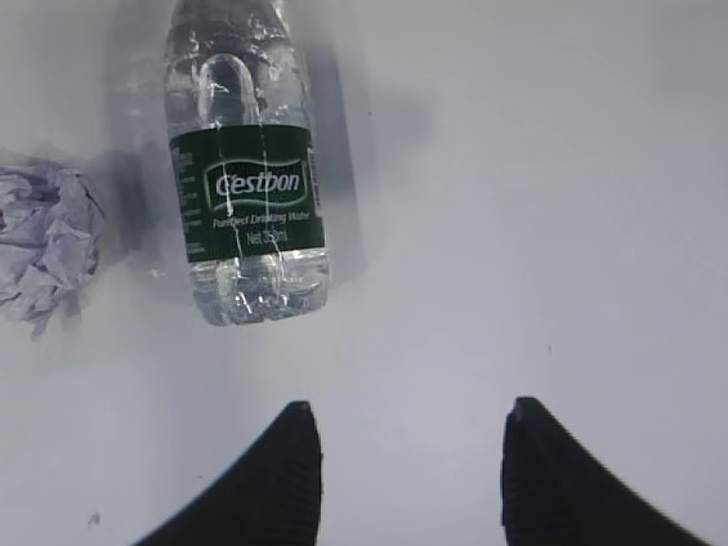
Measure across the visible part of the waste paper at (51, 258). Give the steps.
Real size ≈ 7.5 cm
Opposite edges: (51, 161), (51, 316)
Size in the image = 316 - 161 = 155 px
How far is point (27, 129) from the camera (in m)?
0.31
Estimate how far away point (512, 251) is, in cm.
33.0
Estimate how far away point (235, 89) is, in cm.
26.0
